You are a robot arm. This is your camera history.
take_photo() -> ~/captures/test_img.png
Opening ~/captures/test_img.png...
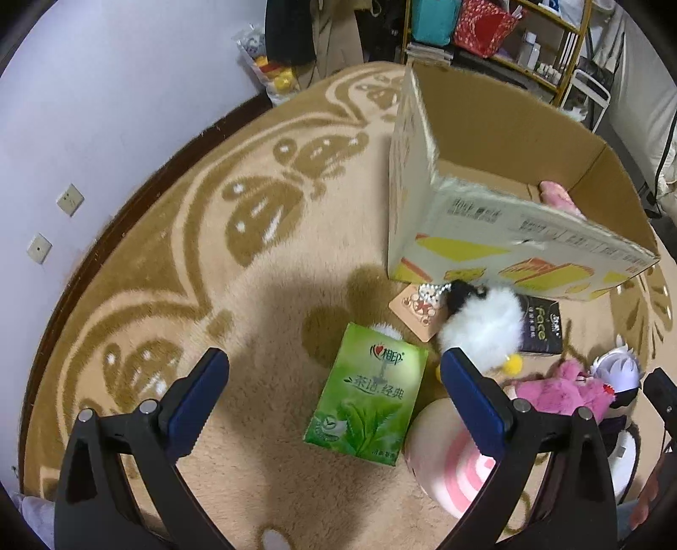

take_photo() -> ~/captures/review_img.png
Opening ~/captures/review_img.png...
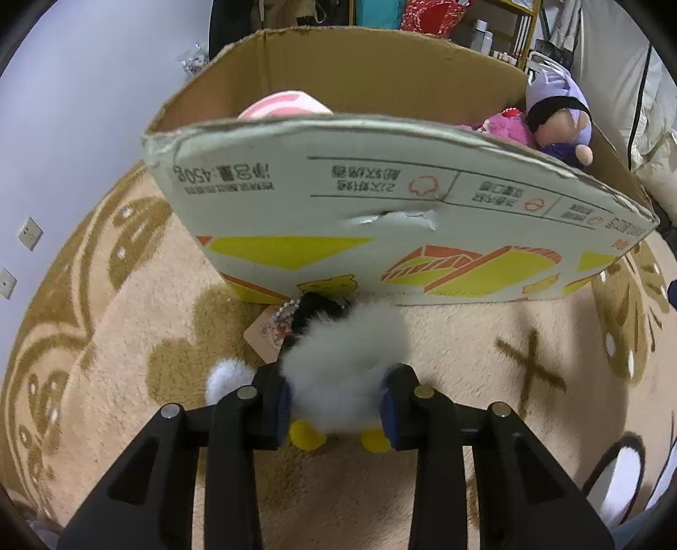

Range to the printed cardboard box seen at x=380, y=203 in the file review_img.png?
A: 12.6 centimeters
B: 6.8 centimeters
B
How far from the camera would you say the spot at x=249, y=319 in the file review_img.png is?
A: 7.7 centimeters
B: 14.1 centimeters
B
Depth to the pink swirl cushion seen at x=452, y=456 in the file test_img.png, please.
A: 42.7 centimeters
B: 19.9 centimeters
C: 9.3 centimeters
C
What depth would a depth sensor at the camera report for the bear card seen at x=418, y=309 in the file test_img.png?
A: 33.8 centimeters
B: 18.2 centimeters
B
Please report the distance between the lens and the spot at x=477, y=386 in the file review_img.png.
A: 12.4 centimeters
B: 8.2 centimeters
A
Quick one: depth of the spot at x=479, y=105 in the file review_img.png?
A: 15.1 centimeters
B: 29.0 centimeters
A
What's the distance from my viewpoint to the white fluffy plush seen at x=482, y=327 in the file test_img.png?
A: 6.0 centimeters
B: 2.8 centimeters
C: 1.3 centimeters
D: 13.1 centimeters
D
